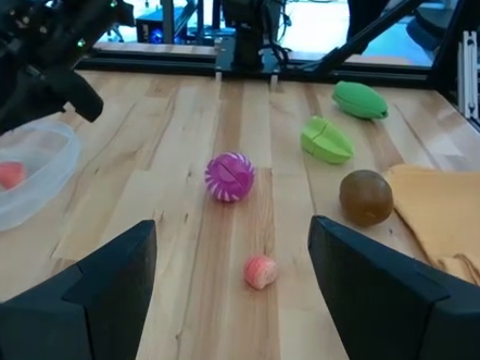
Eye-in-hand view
To find the pink striped ball at (230, 174) in the image after spotting the tupperware at (41, 145), should I look left or right? -> right
Which direction should the tupperware at (41, 145) be nudged, left or right, to bring it sideways toward the pink striped ball at (230, 174) in the picture? -> right
